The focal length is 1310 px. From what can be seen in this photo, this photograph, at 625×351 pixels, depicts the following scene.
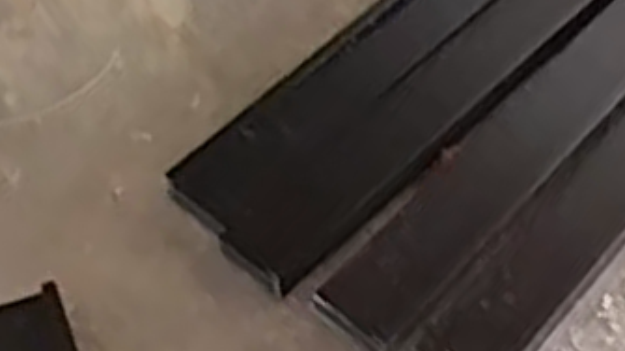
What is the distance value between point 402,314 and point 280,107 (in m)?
0.142

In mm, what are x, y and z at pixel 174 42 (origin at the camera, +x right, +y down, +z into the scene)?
(-80, -77, 758)

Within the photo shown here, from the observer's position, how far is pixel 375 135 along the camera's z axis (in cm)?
70.1

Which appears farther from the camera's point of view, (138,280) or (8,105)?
(8,105)

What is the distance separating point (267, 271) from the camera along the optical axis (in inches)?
26.08

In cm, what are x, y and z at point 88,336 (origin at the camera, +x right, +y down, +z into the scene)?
(-10.9, 7.8, 64.2)

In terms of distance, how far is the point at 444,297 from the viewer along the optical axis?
644 mm

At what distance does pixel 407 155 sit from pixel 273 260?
94mm

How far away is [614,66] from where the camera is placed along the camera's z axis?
730 mm

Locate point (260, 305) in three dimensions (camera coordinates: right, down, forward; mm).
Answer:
(-26, 65, 656)

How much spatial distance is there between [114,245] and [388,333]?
149mm

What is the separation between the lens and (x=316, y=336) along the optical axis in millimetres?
645

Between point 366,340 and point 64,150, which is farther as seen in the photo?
point 64,150

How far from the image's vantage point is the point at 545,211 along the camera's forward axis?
673 mm

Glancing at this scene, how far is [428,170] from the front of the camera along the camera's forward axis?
692mm

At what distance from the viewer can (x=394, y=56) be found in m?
0.736

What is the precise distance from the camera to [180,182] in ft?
2.250

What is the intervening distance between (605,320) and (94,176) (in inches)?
10.85

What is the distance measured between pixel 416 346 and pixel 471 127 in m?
0.140

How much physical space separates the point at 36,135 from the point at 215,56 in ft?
0.360
